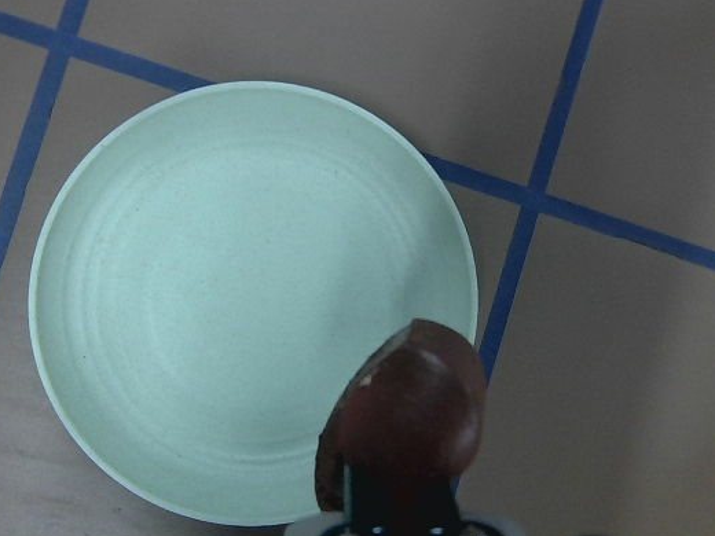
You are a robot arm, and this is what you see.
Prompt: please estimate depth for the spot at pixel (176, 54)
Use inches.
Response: 11.9 inches, roughly.

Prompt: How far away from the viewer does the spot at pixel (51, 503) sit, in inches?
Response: It's 11.8 inches away.

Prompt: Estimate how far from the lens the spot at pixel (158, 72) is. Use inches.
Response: I'd say 11.8 inches.

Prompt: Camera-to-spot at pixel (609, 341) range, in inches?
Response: Maybe 13.2 inches.

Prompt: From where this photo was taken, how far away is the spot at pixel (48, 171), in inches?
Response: I'd estimate 11.6 inches.

